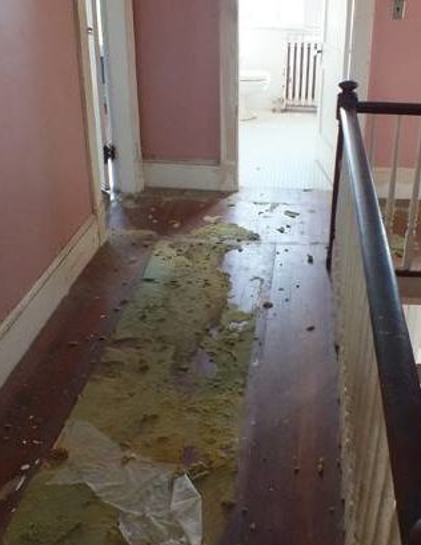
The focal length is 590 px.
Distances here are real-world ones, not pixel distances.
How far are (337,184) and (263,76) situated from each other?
12.7 ft

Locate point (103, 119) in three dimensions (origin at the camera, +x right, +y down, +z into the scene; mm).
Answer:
(-750, -1077, 4077)

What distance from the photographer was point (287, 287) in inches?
121

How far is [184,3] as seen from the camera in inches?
149

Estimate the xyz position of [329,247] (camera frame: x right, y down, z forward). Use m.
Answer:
(0.64, -0.14, 3.14)

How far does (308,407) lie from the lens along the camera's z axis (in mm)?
2299

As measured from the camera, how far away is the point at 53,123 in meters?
2.80

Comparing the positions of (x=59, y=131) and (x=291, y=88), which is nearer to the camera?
(x=59, y=131)

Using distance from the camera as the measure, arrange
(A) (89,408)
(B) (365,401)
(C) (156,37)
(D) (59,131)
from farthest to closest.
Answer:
(C) (156,37)
(D) (59,131)
(A) (89,408)
(B) (365,401)

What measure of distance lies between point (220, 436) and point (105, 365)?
63cm

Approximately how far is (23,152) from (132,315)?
91 cm

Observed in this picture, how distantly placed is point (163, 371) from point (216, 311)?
0.49m

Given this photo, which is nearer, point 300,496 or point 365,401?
point 365,401

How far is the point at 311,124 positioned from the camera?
6.17m

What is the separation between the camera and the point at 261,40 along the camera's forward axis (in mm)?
6583

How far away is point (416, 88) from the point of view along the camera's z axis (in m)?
3.79

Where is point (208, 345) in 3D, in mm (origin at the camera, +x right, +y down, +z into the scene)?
(-5, 316, 2650)

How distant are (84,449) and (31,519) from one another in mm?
289

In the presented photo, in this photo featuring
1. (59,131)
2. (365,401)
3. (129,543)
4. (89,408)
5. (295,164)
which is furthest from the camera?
(295,164)

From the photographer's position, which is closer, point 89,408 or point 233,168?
point 89,408

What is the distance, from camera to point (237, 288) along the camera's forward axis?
10.1 feet

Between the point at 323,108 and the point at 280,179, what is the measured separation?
655 mm

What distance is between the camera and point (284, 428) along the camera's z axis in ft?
7.24
